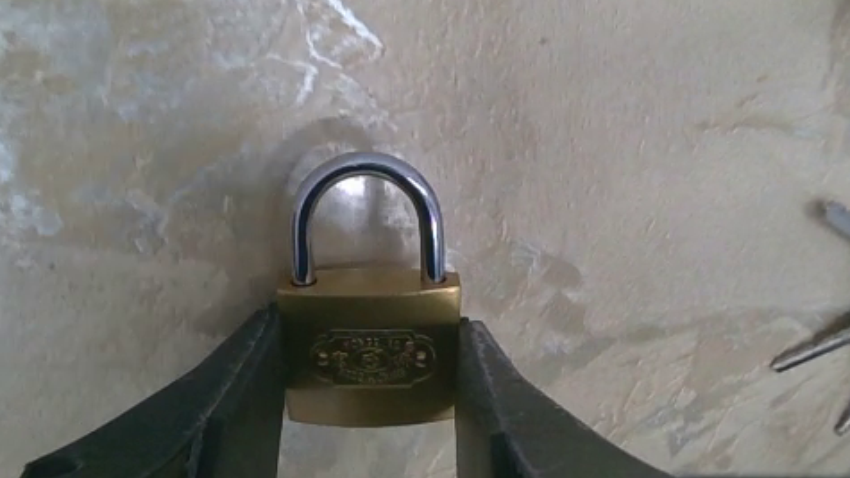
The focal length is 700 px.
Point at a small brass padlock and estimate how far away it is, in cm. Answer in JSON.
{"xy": [371, 333], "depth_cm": 14.0}
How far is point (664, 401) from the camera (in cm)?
20.4
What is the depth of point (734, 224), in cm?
19.3
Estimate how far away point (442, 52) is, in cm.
14.7
